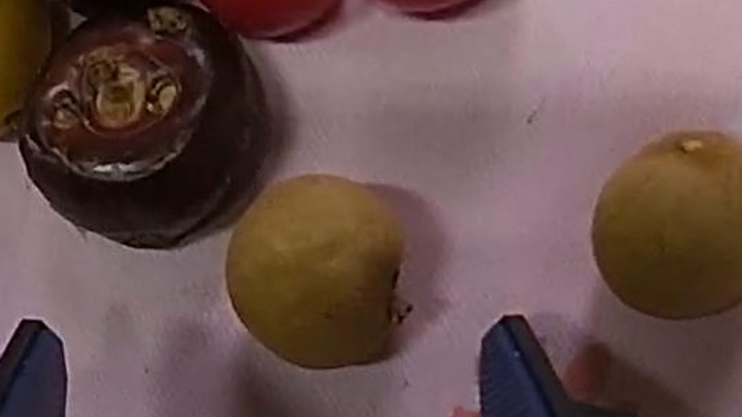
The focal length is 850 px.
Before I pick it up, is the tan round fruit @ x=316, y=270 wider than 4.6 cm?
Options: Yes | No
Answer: No
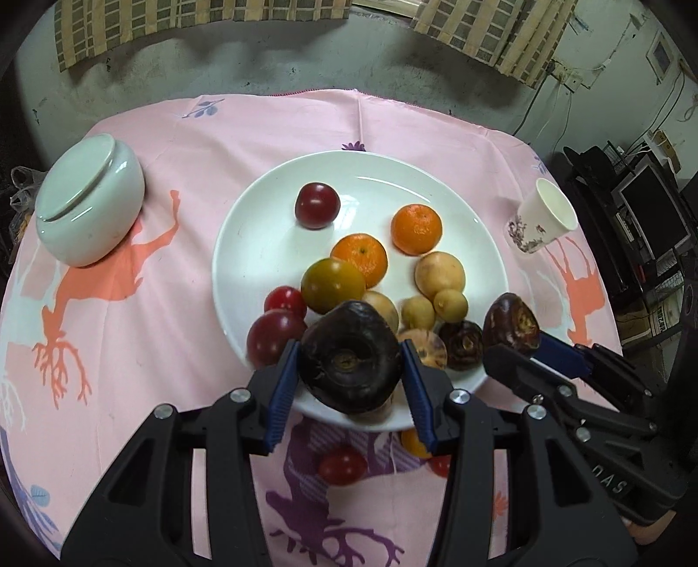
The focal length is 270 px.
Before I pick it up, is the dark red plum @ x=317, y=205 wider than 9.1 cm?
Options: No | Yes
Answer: No
